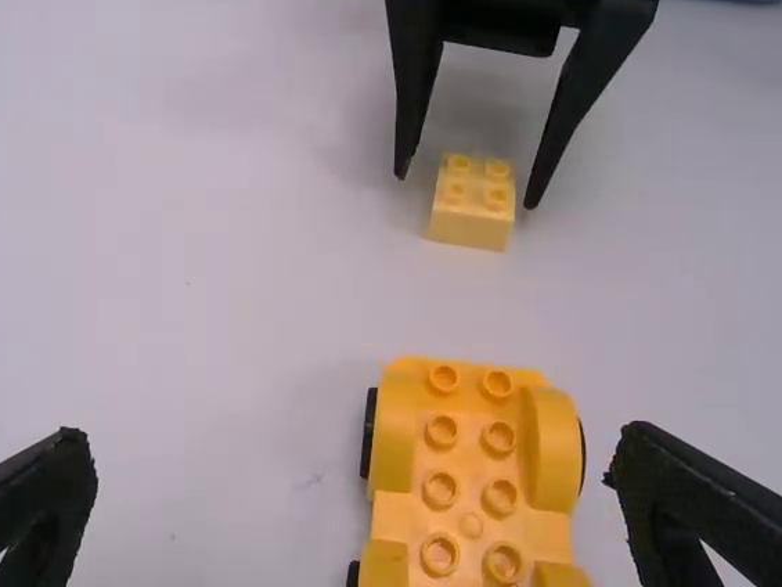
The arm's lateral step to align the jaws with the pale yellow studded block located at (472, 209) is 4.7 centimeters to the right.
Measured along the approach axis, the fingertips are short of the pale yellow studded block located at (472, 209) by 13.0 centimeters.
